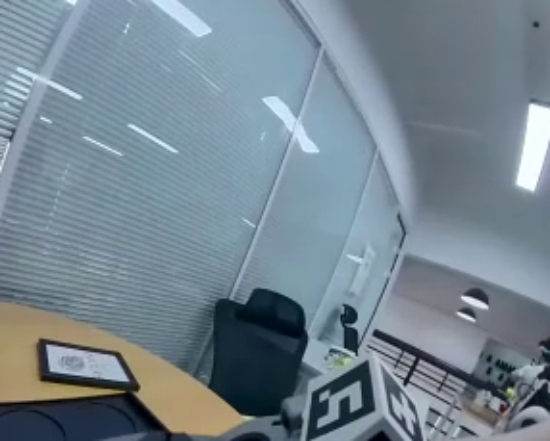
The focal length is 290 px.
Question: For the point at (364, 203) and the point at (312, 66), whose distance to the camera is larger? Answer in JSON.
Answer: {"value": "point at (364, 203)"}

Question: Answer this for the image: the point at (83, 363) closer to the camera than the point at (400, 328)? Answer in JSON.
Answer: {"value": true}

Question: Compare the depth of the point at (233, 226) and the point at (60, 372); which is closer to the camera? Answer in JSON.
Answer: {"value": "point at (60, 372)"}

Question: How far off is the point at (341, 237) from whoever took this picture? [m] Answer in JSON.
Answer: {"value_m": 2.27}

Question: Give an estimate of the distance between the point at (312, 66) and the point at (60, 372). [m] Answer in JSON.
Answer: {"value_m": 1.76}

